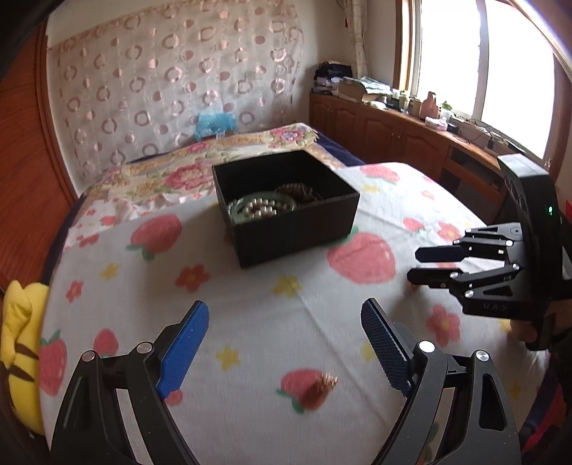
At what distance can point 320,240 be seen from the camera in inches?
8.94

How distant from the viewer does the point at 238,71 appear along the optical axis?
1478 mm

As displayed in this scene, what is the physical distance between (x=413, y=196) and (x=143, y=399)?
1.294ft

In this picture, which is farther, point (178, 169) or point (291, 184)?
point (178, 169)

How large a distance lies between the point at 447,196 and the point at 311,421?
1.367 feet

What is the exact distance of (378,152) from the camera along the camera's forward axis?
1.456m

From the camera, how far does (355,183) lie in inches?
13.13

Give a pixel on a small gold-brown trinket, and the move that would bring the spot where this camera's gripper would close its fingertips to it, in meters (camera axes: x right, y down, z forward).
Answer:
(320, 390), offset (0.025, 0.071, 0.001)

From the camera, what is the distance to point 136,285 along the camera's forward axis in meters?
0.191

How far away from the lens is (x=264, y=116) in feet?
6.080

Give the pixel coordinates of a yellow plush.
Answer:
(18, 343)

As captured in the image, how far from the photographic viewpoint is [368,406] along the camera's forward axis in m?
0.119

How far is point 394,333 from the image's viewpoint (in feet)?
0.249

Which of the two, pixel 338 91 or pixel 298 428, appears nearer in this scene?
pixel 298 428

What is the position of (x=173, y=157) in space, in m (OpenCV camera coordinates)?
(-0.657, -0.498, 1.097)

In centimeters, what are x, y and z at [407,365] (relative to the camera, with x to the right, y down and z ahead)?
(4.3, 4.3, 6.1)

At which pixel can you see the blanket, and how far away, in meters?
(250, 322), 0.171 meters

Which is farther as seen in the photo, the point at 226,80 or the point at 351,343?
the point at 226,80

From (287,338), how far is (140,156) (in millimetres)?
2117

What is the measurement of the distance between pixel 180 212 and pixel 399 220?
11.86 inches

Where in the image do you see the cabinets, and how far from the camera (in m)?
(393, 129), 1.232 m
